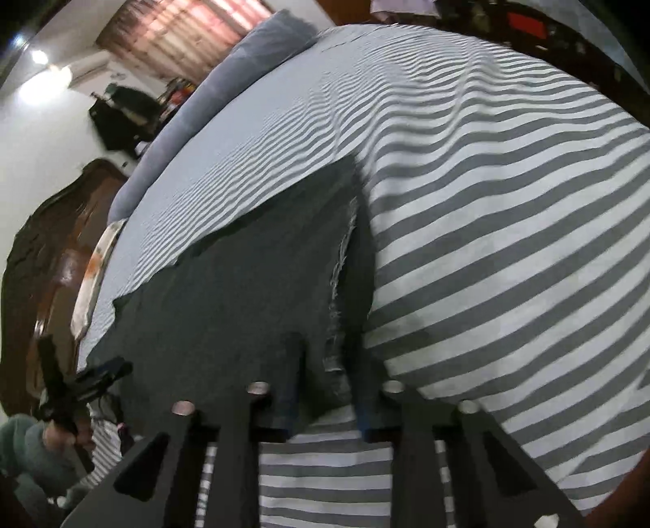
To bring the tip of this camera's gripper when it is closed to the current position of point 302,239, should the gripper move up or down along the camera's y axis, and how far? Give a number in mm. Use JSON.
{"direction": "up", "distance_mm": 58}

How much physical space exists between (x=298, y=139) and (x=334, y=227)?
0.150 m

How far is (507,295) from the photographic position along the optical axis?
86mm

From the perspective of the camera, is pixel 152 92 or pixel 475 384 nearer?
pixel 475 384

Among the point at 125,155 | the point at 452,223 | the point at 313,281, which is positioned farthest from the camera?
the point at 125,155

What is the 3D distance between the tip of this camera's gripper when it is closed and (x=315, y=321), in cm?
1.6

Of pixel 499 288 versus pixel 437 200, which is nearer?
pixel 499 288

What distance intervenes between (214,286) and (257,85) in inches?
31.67

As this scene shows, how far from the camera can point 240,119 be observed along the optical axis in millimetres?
464

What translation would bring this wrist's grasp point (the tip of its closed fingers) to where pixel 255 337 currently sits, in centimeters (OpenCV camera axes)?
(-4.3, 0.2, 1.5)

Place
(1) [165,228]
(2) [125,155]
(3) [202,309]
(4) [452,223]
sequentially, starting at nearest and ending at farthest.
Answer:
(4) [452,223], (3) [202,309], (1) [165,228], (2) [125,155]

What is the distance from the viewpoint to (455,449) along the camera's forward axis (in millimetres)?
51

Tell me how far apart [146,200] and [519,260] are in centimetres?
117.5

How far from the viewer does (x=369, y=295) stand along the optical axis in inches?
4.62

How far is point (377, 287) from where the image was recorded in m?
0.118

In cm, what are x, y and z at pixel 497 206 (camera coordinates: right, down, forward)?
(8.6, -3.3, 9.9)

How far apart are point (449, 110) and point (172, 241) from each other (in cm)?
38.7

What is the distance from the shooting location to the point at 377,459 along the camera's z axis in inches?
3.36

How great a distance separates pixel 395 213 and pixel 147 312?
0.322 m

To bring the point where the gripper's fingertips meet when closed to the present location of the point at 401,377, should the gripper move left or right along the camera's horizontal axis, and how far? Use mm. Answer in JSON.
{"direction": "right", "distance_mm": 33}

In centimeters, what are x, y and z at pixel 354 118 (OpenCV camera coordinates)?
(2.8, -14.1, 19.6)

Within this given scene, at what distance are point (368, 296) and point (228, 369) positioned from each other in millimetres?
103

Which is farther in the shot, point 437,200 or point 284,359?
point 437,200

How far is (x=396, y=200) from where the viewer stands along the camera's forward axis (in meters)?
0.132

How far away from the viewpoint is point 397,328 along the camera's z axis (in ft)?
0.353

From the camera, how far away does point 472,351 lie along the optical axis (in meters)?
0.086

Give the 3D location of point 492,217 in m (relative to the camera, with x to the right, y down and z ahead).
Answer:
(0.082, -0.027, 0.099)
